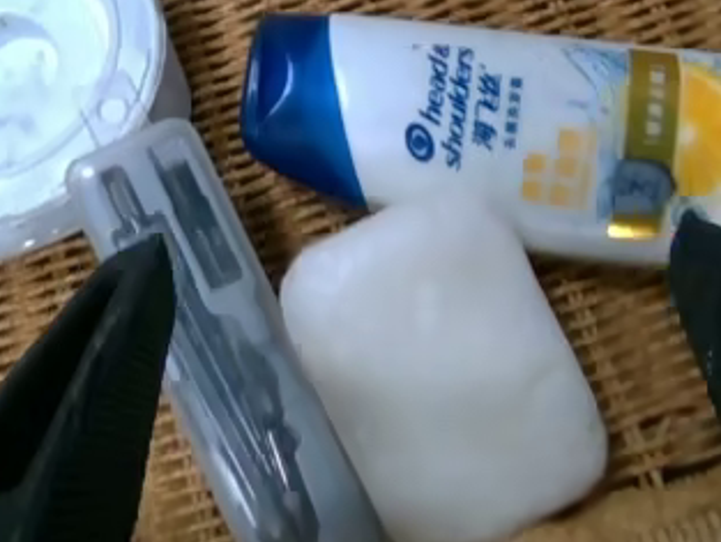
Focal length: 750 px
- Work out how far the spot at <381, 294> is from the camera's viewpoint.
(A) 0.182 m (B) 0.561 m (C) 0.320 m (D) 0.104 m
- (A) 0.182 m
- Depth estimate for the shampoo bottle at <560, 118>, please.
(A) 0.188 m (B) 0.399 m
- (A) 0.188 m
- is the camera less than 0.4 m away from the white soap block at <445, 384>
(A) Yes (B) No
- (A) Yes
- Please tell me whether the spot at <240, 151> or the spot at <134, 98> is farther from the camera.
(A) the spot at <240, 151> (B) the spot at <134, 98>
- (A) the spot at <240, 151>
